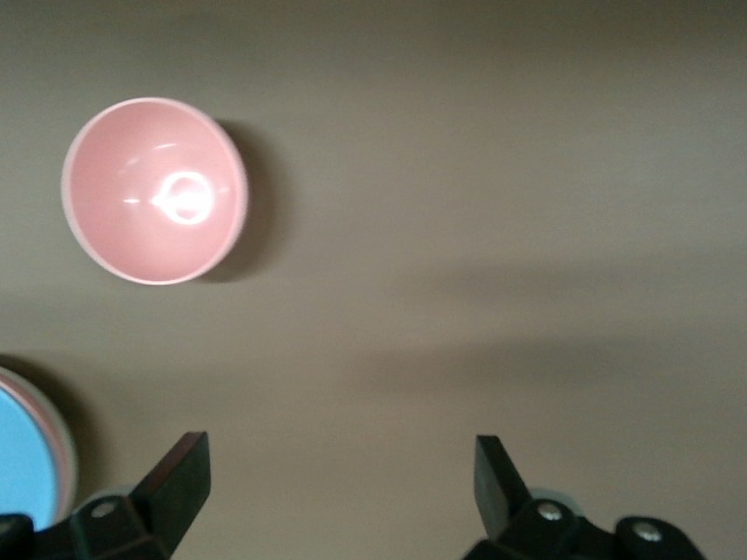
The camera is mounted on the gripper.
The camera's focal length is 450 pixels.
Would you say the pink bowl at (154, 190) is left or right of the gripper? left
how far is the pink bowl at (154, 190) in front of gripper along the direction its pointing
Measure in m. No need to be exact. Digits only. 0.22
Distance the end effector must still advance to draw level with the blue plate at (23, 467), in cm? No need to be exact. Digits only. 22
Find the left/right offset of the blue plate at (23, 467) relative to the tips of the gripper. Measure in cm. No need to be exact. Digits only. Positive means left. +30
